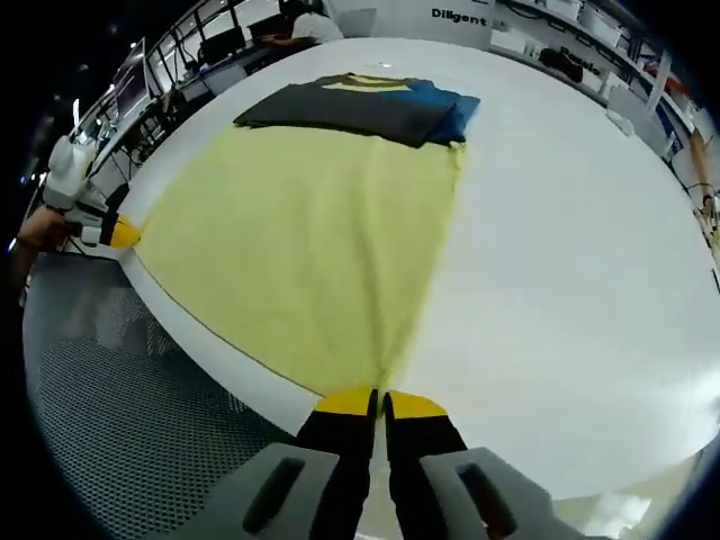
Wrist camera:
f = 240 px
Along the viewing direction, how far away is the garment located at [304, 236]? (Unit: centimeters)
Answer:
16.2cm
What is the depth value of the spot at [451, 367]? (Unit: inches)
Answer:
4.7in
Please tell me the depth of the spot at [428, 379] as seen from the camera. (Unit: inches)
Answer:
4.7in
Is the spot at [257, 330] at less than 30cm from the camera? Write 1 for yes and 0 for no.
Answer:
1
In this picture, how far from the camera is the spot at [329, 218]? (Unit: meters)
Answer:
0.166m
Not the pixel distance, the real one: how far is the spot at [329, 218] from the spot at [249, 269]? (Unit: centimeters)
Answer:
6.9cm
